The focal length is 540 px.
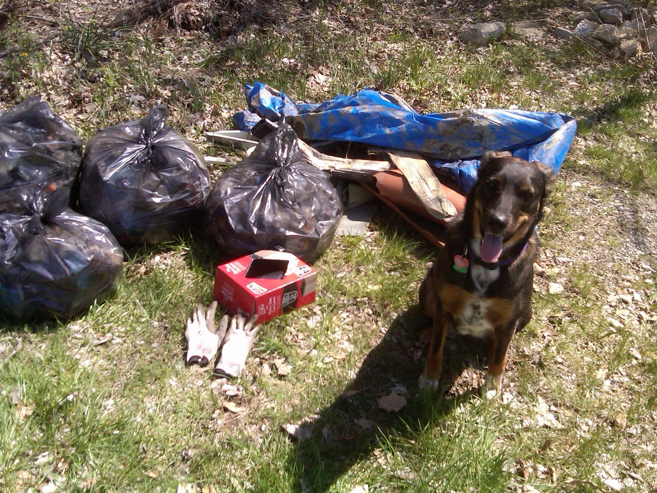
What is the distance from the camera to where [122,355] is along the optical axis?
286cm

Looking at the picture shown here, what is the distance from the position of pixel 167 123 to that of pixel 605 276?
362 centimetres

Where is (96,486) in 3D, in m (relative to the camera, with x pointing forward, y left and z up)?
(2.25, 0.97, -1.00)

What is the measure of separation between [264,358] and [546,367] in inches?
64.0

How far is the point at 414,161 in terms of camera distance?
4.05 meters

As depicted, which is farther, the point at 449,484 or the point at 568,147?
the point at 568,147

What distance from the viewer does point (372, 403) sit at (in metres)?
2.82

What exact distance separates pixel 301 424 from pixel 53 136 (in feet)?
7.16

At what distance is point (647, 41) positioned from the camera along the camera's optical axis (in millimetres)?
6691

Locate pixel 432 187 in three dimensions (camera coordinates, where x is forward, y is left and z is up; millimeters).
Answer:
(3838, -736, 415)

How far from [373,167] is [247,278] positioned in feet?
4.75

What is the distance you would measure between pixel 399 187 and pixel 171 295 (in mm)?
1748

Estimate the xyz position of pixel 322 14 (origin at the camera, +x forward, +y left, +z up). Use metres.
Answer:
(6.34, 0.07, 2.72)

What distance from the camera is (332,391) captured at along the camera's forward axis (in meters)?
2.83

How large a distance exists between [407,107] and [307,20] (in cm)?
235

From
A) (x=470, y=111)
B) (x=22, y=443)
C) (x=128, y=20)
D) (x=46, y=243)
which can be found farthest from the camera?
(x=128, y=20)

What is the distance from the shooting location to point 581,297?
3.65 m

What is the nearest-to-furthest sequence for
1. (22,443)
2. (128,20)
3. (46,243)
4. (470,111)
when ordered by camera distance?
(22,443) < (46,243) < (470,111) < (128,20)

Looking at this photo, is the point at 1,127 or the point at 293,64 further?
the point at 293,64

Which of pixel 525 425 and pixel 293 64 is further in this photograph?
pixel 293 64

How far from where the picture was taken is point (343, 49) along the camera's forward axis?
5.75 meters

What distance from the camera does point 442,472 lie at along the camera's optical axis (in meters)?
2.41

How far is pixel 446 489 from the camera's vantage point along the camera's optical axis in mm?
2367
